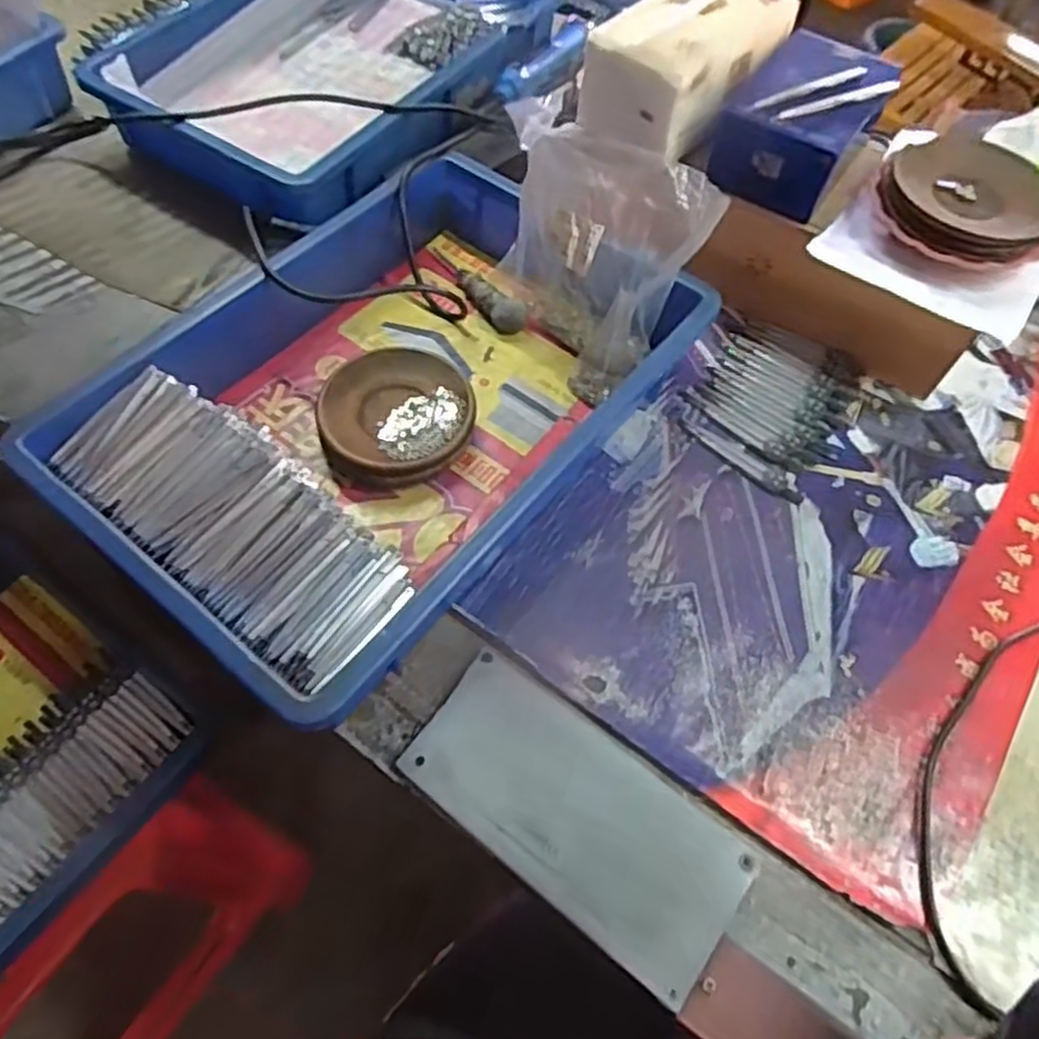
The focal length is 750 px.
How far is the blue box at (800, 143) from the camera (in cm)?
59.1
